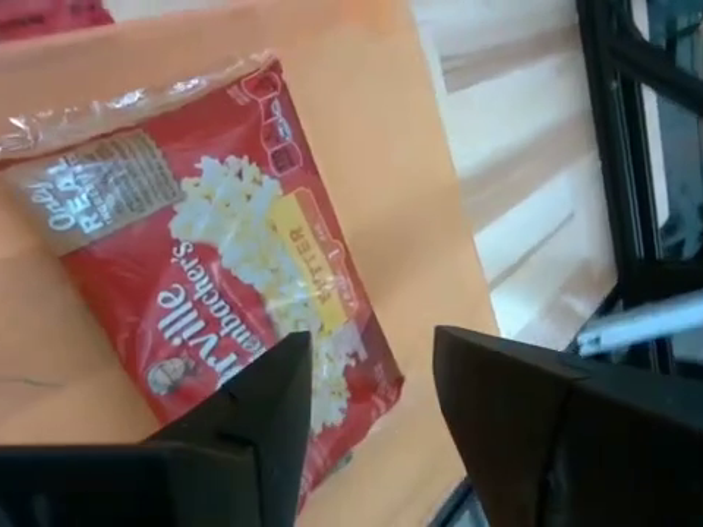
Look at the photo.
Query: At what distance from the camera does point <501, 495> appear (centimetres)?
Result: 7.2
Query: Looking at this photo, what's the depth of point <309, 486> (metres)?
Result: 0.207
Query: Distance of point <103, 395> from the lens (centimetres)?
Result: 16.3
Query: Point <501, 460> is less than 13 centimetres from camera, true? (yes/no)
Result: yes
